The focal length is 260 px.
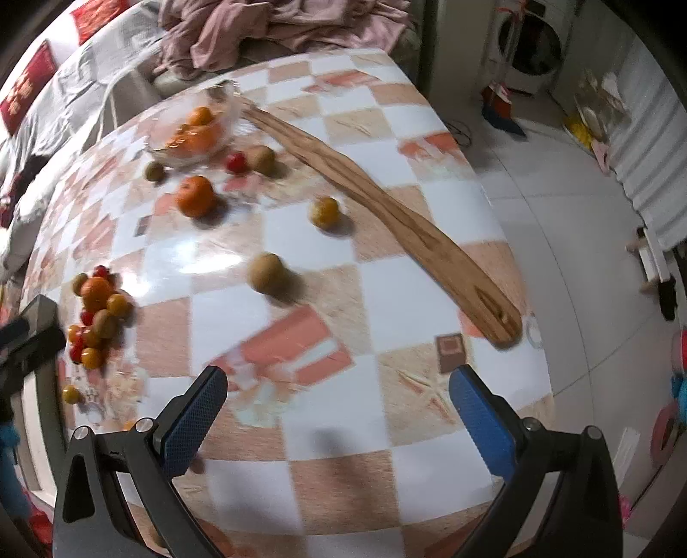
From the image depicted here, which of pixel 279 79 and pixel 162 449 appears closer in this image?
pixel 162 449

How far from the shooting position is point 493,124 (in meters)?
1.011

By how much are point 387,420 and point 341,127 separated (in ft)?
0.880

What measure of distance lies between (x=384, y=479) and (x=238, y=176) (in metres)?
0.278

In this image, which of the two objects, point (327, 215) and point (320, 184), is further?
point (320, 184)

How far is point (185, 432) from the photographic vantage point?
69mm

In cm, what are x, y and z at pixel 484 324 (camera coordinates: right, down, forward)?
(9.6, 2.0, 15.2)

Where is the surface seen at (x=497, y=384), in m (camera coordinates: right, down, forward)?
(0.108, 0.062, 0.146)

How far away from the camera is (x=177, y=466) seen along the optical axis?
0.060m

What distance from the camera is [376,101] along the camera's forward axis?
0.249 metres

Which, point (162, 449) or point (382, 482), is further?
point (382, 482)

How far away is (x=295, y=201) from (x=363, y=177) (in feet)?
0.194

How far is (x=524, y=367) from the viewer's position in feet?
0.482

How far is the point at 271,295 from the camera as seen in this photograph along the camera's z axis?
0.599ft

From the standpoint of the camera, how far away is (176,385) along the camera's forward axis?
0.165m

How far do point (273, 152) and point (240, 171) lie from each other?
0.044m

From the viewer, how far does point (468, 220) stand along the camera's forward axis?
18.8 centimetres

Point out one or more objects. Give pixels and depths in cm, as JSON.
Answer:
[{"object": "tabletop", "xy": [378, 275], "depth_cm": 18.1}]
